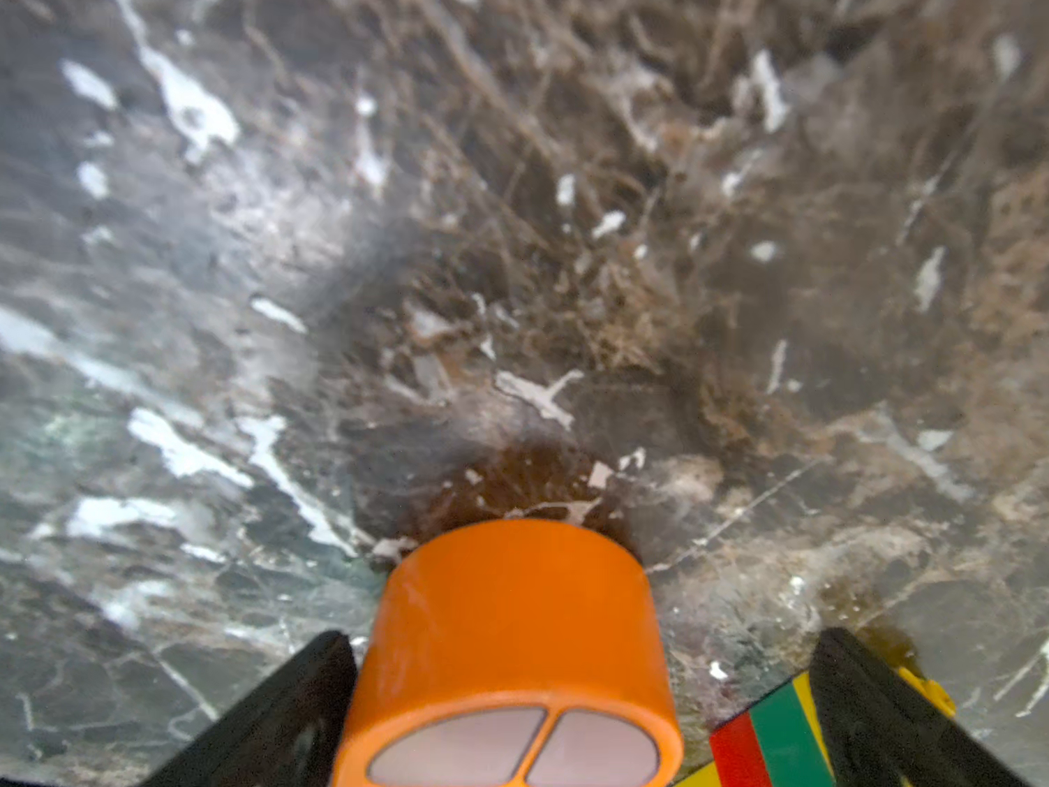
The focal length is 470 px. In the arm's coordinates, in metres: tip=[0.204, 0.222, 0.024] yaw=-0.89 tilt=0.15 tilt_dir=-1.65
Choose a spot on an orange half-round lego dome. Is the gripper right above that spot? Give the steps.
Orange half-round lego dome: at (514, 682)
Spot straight below the gripper: (587, 656)
Offset right in the image ≈ -0.012 m
Offset up in the image ≈ 0.019 m, after correcting for the viewing angle (in raw pixels, the point is below the landing spot)
Image right, in the arm's axes = (cos(yaw), sin(yaw)) = (cos(-0.89), sin(-0.89)) = (0.629, -0.777)
Image up, in the arm's axes = (-sin(yaw), cos(yaw)) = (0.777, 0.629)
Move = offset right · image right + offset up · image up = -0.012 · (0.629, -0.777) + 0.019 · (0.777, 0.629) = (0.007, 0.021) m
New position = tip + move = (0.204, 0.222) + (0.007, 0.021) = (0.211, 0.243) m
Length of the move = √(0.007² + 0.021²) = 0.022 m
Lined up (within 0.02 m)? 0.022 ≥ 0.02, so no
